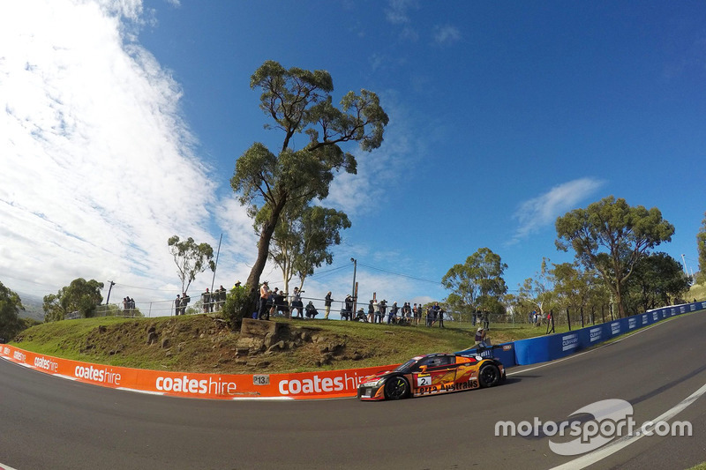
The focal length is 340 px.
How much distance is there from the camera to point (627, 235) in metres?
39.7

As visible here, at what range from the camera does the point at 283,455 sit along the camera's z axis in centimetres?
571

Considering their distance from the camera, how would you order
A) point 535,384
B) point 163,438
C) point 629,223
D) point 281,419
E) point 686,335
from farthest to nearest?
point 629,223, point 686,335, point 535,384, point 281,419, point 163,438

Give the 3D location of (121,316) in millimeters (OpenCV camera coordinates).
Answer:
(-24636, 8634, 35688)

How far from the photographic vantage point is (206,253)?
2041 inches

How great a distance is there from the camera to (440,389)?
34.6ft

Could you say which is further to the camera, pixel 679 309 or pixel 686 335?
pixel 679 309

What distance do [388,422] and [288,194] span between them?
603 inches

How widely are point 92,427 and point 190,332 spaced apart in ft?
41.5

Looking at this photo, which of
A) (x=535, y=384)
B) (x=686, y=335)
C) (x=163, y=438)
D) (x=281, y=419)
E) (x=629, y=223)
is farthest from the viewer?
(x=629, y=223)

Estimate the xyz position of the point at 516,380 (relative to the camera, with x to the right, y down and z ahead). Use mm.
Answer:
(5549, 4936, 11375)

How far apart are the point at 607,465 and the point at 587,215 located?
4563 cm

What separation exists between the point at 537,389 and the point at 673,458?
5.44m

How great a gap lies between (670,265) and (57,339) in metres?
76.5

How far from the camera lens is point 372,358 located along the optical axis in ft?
57.4

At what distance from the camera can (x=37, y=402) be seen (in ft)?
35.6

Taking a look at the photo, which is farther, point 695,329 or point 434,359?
point 695,329

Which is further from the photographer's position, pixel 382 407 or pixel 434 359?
pixel 434 359

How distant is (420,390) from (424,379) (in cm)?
33

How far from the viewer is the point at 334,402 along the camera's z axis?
35.0 feet

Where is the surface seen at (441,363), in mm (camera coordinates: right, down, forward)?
(2866, 4164, 10844)

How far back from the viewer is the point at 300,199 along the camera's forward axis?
27578 millimetres

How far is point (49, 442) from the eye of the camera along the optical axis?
6.67 meters
